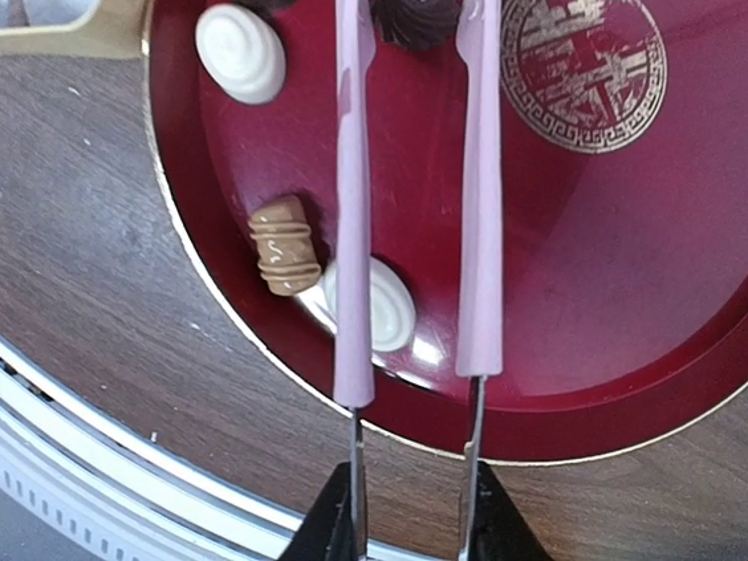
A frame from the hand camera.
In image coordinates, the gripper lies on the following side of the round red plate at [662, 130]: left.
Relative to the round red plate at [662, 130], the chocolate at [415, 7] is, in the camera's directions, 4 in left, 1 in up and 1 in back.
